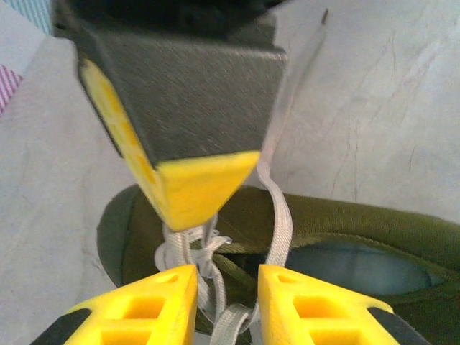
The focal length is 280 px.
The camera sees the shoe at <345, 222> at a depth of 6 inches.
